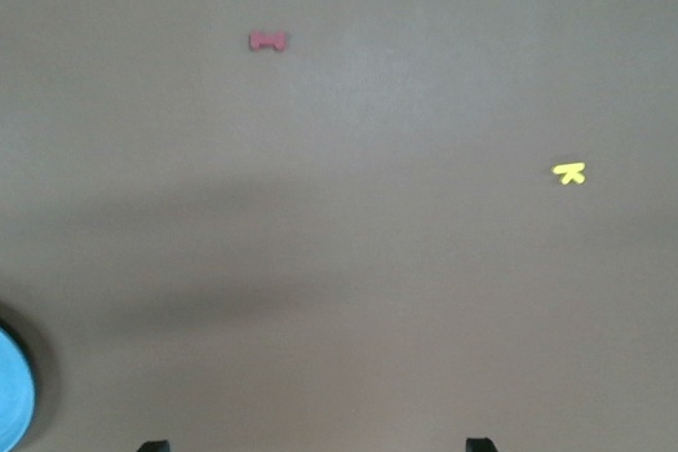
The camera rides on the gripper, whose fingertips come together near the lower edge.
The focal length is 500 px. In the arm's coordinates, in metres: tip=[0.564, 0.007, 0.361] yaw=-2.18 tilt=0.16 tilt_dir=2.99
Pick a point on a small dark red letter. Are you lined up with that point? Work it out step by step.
Small dark red letter: at (269, 41)
Spot straight below the gripper: (312, 229)
Error right in the image ≈ -0.034 m
Error up in the image ≈ 0.183 m
Image right, in the arm's axes = (cos(yaw), sin(yaw)) = (cos(-2.18), sin(-2.18)) = (-0.572, -0.820)
Image up, in the arm's axes = (-sin(yaw), cos(yaw)) = (0.820, -0.572)
Move = error right · image right + error up · image up = -0.034 · (-0.572, -0.820) + 0.183 · (0.820, -0.572) = (0.170, -0.077) m
Target = tip + move = (0.564, 0.007) + (0.170, -0.077) = (0.734, -0.070) m
Distance to move = √(0.170² + (-0.077)²) = 0.187 m
Lined up (within 0.02 m)? 0.187 ≥ 0.02, so no
